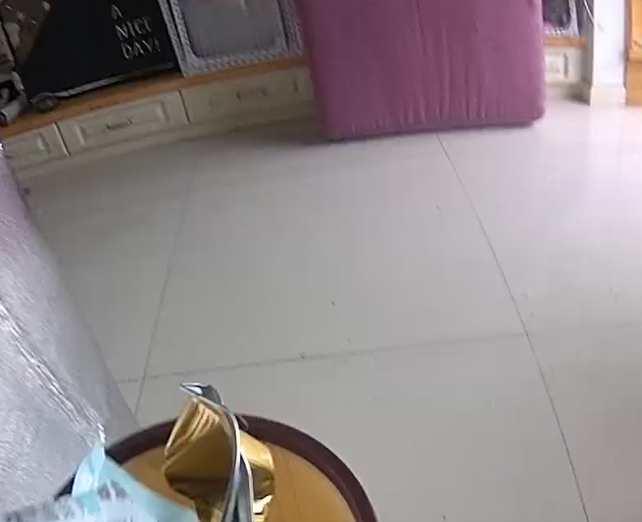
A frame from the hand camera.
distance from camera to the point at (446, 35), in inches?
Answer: ~68.3 inches
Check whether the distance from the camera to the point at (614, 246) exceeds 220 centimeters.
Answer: no
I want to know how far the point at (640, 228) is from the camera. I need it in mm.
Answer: ~1439 millimeters
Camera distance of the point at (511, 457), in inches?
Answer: ~37.8 inches
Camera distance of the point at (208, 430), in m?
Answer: ~0.138 meters
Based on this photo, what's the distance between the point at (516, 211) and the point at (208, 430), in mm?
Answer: ~1514 millimeters
